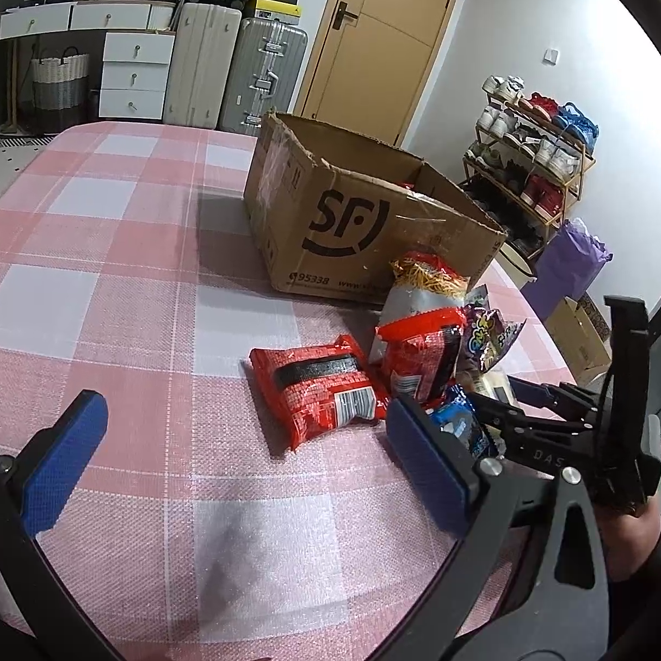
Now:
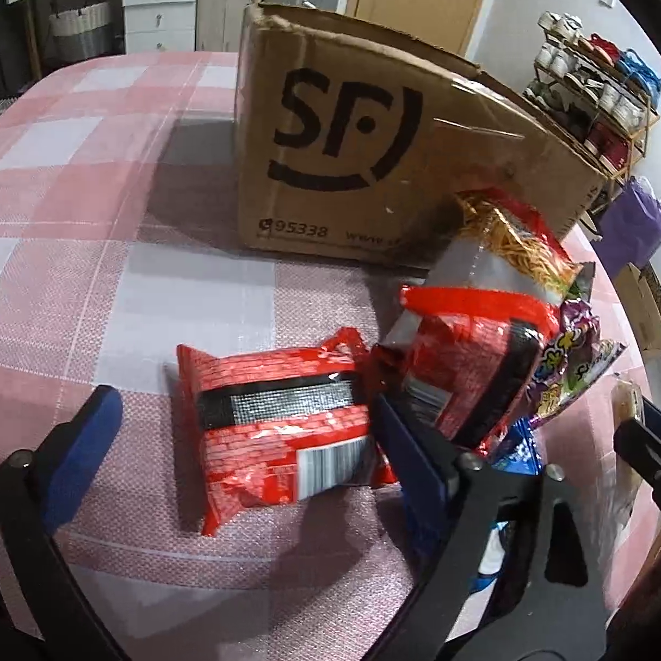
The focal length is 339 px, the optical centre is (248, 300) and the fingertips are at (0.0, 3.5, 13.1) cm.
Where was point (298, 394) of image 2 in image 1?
[330, 364]
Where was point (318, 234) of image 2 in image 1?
[322, 282]
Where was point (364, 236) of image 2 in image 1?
[349, 283]
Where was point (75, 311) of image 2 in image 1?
[168, 328]
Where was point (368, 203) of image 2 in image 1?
[353, 263]
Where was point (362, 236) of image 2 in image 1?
[348, 283]
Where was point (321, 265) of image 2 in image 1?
[321, 302]
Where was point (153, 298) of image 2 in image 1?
[220, 321]
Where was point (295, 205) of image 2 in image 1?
[312, 264]
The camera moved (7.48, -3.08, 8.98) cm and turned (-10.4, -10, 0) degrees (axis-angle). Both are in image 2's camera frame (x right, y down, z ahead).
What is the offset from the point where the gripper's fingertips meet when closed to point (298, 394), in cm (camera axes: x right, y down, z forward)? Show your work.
In image 1: (330, 364)
Lens distortion: small
With the camera's turn undone = (330, 364) rotated by (10.4, 10, 0) degrees = (394, 303)
Shift in x = 394 - 298 = 96 px
Pixels from centre = 394 - 248 = 146 px
Depth = (focal length · move right - pixels from centre · move ahead) / shift = (339 · 7.48 - 146 · 8.98) / 96 = (2535.72 - 1311.08) / 96 = 1224.64 / 96 = 12.8 cm
Right of the camera ≈ 2.0 cm
Down from the camera ≈ 3.7 cm
From the fingertips = (right, down, depth) - fingertips = (2.0, 3.7, 12.8) - (0.0, 3.5, 13.1) = (2.0, 0.2, -0.3) cm
Between the fingers? yes
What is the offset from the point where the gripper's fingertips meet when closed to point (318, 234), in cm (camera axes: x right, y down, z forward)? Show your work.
In image 1: (322, 282)
Lens distortion: small
With the camera's turn undone = (322, 282) rotated by (10.4, 10, 0) degrees = (390, 216)
Shift in x = 390 - 318 = 72 px
Pixels from centre = 390 - 248 = 142 px
Depth = (focal length · move right - pixels from centre · move ahead) / shift = (339 · 7.48 - 142 · 8.98) / 72 = (2535.72 - 1275.16) / 72 = 1260.56 / 72 = 17.5 cm
Right of the camera = (x - centre x) · depth / focal length = (318 - 248) · 17.5 / 339 = 3.6 cm
Down from the camera = (y - centre y) · depth / focal length = (234 - 300) · 17.5 / 339 = -3.4 cm
From the fingertips = (right, down, depth) - fingertips = (3.6, -3.4, 17.5) - (0.0, 3.5, 13.1) = (3.6, -6.9, 4.4) cm
Between the fingers? no
